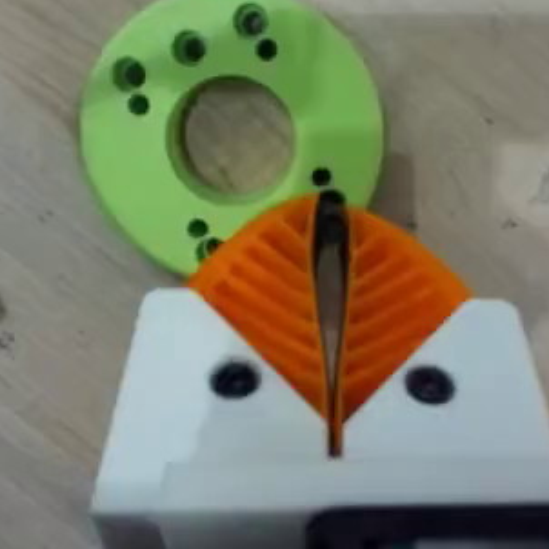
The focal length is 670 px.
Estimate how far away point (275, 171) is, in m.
0.213
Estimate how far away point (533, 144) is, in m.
0.213
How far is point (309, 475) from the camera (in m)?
0.109
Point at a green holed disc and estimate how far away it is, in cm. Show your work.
Pixel: (219, 31)
Edge pixels: (87, 170), (362, 61)
Size in the image = √((362 − 87)² + (170 − 61)²) = 296 px
Real size ≈ 8.7 cm
Depth = focal length × real size ÷ size in the image = 670 × 8.7 ÷ 296 = 19.7 cm
